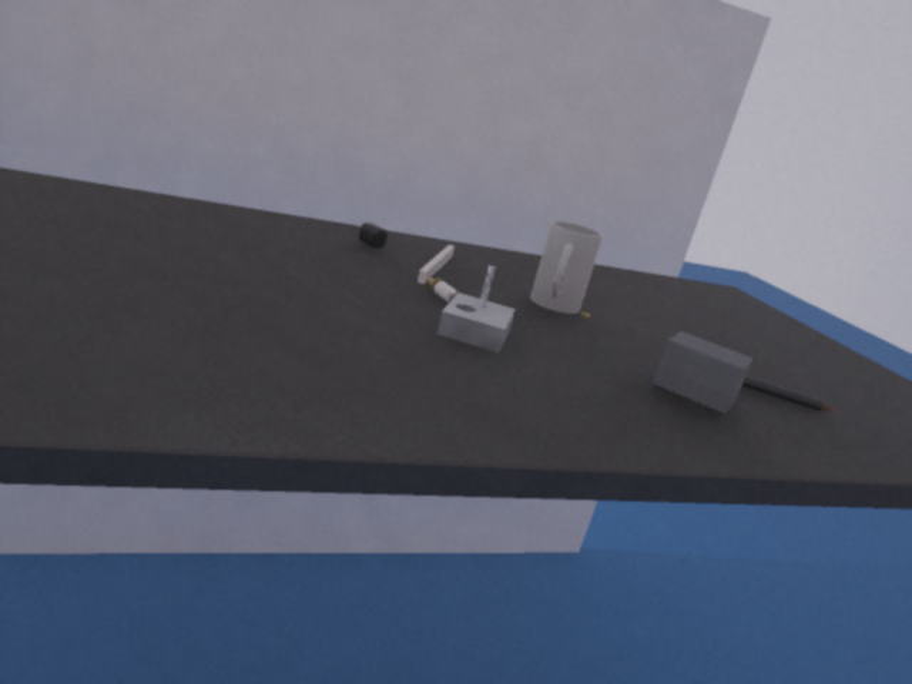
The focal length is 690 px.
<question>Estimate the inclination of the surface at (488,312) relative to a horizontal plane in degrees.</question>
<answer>about 0 degrees</answer>
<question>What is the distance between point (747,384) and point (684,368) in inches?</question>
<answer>about 5.1 in</answer>
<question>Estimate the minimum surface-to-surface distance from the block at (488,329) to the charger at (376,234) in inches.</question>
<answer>about 9.7 in</answer>
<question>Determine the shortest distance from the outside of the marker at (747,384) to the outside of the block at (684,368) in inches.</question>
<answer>about 2.3 in</answer>
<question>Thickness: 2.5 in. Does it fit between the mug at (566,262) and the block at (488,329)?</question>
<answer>yep</answer>
